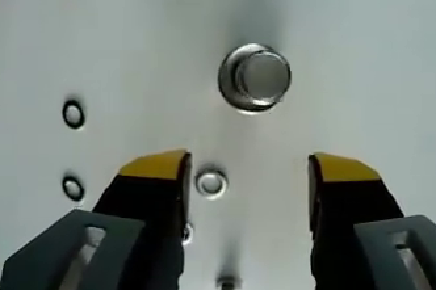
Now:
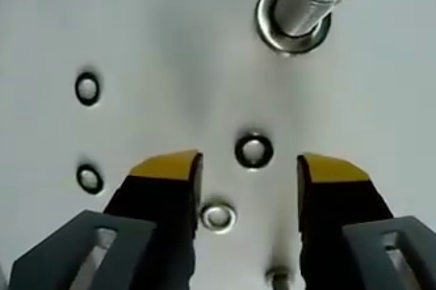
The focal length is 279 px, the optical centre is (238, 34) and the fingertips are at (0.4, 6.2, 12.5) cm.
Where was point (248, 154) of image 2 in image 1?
[205, 184]
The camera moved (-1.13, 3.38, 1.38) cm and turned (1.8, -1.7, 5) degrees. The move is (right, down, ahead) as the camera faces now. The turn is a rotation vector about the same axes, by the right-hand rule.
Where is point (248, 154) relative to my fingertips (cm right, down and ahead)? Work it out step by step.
In image 1: (205, 184)
Lens distortion: too large to triangulate
Depth ≈ 12.9 cm
Right of the camera ≈ 0.5 cm
Down from the camera ≈ 5.9 cm
Offset = (right, down, depth) − fingertips = (0.5, 5.9, 12.9) − (0.4, 6.2, 12.5) = (0.1, -0.3, 0.4) cm
Between the fingers? yes
